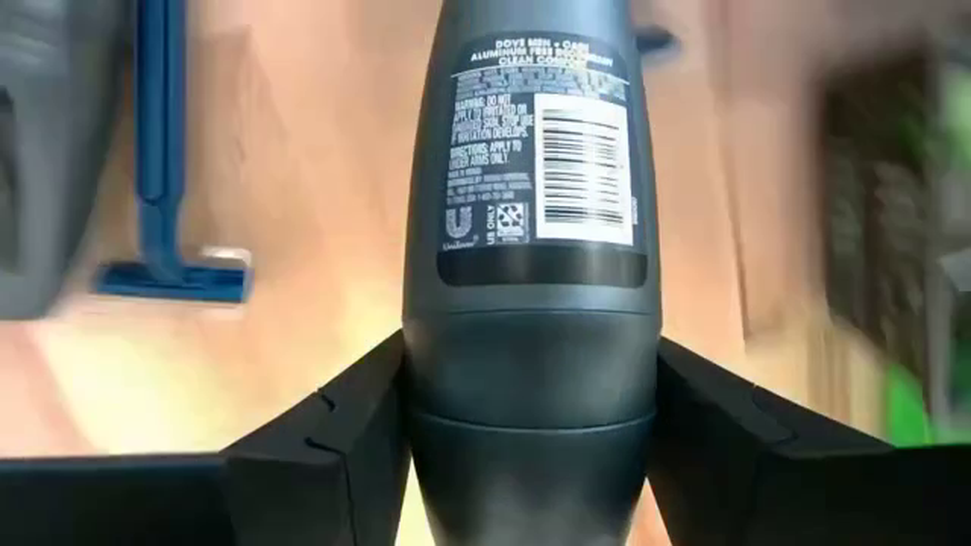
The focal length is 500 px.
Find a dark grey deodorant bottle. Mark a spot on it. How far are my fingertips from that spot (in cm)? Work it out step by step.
Where the fingertips would meet: at (531, 357), depth ≈ 10.9 cm
Dark grey deodorant bottle: at (530, 167), depth ≈ 7.6 cm
Ahead = object depth − fingertip depth = 7.6 − 10.9 = -3.3 cm
Right of the fingertips ≈ -0.3 cm
Down from the fingertips ≈ -3.5 cm
Distance = √(ahead² + right² + down²) = √((-3.3)² + (-0.3)² + (-3.5)²) = 4.8 cm
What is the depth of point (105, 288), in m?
0.143
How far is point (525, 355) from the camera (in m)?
0.074
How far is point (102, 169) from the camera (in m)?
0.135
